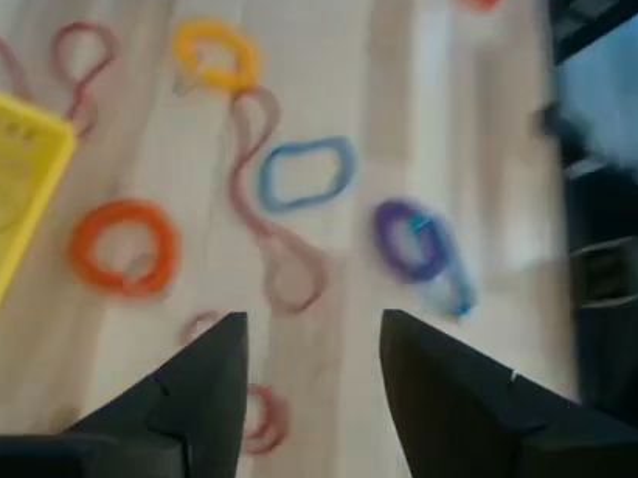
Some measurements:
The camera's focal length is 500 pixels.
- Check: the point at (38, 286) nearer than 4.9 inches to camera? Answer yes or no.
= no
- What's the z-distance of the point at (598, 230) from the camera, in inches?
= 15.9
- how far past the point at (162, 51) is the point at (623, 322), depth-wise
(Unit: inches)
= 2.6
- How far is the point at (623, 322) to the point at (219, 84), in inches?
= 12.3
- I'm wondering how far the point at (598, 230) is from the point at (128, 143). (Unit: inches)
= 13.8
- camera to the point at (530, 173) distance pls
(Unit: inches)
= 16.3
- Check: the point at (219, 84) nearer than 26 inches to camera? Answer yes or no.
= yes
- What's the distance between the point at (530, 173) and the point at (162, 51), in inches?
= 11.6
